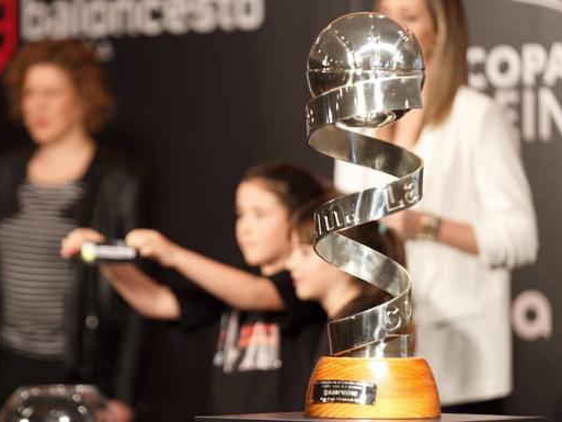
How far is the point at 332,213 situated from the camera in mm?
2545

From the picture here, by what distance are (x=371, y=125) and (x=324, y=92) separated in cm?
7

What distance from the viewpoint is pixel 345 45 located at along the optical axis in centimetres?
251

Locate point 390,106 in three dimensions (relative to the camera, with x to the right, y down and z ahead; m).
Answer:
(0.12, -0.12, 2.48)

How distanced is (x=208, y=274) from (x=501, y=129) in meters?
0.83

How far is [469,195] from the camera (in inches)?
214

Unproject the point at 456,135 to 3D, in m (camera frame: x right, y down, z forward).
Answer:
(0.42, -0.18, 5.32)

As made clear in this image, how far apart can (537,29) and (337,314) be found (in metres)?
1.95

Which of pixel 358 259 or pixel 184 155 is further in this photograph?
pixel 184 155

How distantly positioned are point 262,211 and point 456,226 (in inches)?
23.7

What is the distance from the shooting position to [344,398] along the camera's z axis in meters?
2.47

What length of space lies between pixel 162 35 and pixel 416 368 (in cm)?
467

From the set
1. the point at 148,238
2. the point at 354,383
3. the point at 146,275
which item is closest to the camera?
the point at 354,383

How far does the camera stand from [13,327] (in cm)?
668

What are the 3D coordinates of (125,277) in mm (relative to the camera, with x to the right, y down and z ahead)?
(-415, 178, 5948)

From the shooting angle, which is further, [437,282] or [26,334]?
[26,334]

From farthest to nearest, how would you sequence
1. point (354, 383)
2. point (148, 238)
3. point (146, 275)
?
point (146, 275)
point (148, 238)
point (354, 383)

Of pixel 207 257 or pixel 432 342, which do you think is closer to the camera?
pixel 432 342

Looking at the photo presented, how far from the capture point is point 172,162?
6997 mm

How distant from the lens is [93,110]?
6940mm

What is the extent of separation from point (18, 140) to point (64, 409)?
4412 millimetres

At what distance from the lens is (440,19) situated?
5239 millimetres

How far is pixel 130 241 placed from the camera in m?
5.23
